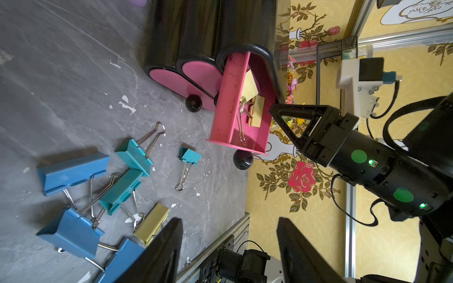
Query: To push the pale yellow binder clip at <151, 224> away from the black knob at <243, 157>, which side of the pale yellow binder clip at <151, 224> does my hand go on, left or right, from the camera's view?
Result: right
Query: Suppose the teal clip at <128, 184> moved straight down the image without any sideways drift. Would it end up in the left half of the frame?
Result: yes
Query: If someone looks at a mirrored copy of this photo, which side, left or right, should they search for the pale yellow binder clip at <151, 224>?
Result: right
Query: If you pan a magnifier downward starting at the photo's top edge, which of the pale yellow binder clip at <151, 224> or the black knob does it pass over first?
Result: the black knob
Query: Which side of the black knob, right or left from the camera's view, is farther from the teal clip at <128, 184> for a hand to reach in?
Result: right
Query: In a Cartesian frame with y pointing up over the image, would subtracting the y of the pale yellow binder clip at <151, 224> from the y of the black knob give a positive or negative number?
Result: positive
